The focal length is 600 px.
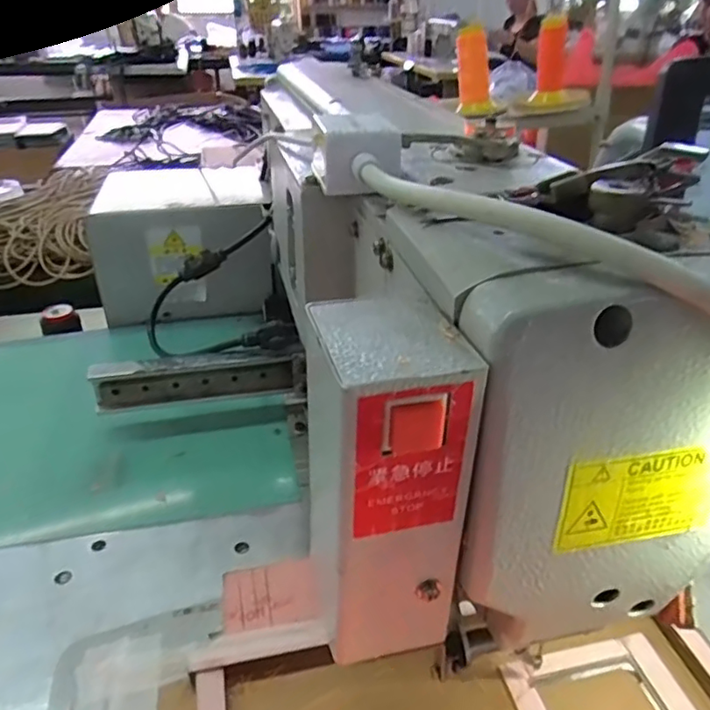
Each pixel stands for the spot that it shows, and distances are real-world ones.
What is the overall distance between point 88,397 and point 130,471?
0.088 m

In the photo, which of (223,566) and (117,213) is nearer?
(223,566)

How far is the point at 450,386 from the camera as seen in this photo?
168mm

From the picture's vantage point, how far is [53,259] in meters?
0.955

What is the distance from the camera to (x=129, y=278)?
66.9cm

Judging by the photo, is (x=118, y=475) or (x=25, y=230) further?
(x=25, y=230)

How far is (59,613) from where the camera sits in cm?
37.1

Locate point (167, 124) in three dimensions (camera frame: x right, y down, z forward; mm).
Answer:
(-566, -698, 1823)

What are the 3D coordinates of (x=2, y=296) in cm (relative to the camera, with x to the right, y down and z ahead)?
(-54.7, -9.0, 93.5)

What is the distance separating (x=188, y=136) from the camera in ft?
5.952

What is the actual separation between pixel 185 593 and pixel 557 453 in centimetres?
28.6

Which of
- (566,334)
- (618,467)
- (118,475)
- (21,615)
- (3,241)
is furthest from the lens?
(3,241)

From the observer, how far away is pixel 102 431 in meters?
0.507

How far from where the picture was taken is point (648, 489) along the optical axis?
0.660 feet

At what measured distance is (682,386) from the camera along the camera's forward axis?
0.616ft

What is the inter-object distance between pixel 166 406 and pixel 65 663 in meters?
0.227

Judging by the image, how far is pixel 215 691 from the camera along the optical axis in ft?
1.047

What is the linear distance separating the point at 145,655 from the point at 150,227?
446 mm

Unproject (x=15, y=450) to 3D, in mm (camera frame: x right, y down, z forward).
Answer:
(-273, 77, 484)

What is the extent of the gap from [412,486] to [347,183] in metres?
0.160

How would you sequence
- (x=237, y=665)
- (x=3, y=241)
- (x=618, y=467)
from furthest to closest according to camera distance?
(x=3, y=241) → (x=237, y=665) → (x=618, y=467)

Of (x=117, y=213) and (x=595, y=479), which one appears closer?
(x=595, y=479)

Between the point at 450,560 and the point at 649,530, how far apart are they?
7.0 centimetres
